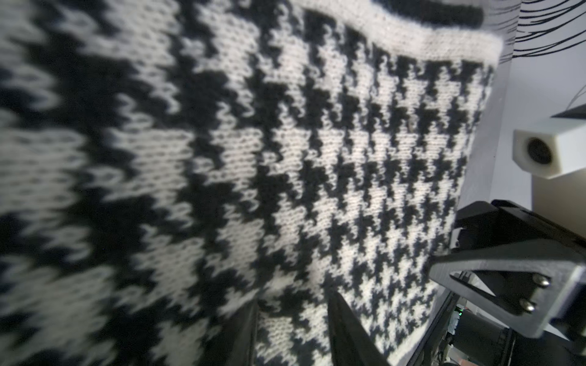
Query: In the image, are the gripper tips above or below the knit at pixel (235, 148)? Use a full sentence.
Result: In the image, the gripper tips are below the knit at pixel (235, 148).
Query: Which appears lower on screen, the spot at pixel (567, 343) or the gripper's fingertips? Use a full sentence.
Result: The spot at pixel (567, 343) is lower in the image.
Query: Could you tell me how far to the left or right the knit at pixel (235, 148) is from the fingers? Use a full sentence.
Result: I need to move sideways to line up with the knit at pixel (235, 148), and the move is 18 mm to the left.
